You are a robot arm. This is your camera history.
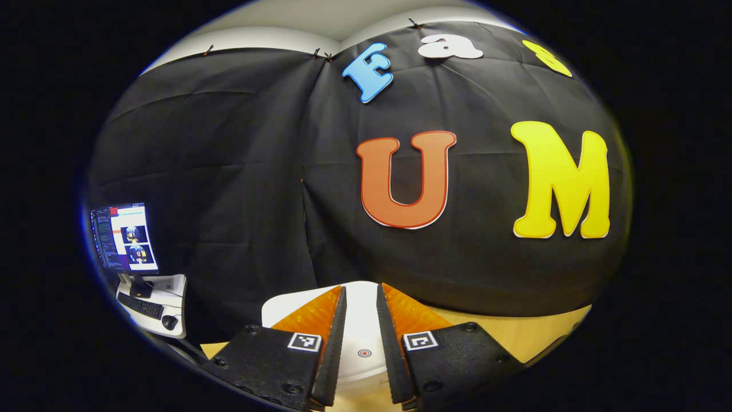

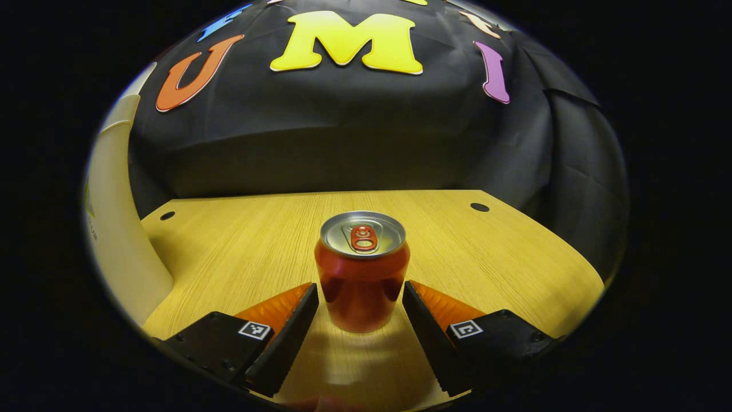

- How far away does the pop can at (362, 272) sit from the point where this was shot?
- 0.099 meters
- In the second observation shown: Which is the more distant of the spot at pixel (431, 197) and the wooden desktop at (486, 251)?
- the spot at pixel (431, 197)
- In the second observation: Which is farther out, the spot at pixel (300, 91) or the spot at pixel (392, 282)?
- the spot at pixel (300, 91)
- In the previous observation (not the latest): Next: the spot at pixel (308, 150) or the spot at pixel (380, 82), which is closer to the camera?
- the spot at pixel (380, 82)
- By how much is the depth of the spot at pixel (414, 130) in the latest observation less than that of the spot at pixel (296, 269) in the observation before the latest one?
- 0.333 meters
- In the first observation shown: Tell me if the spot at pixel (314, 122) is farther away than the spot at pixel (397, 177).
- yes
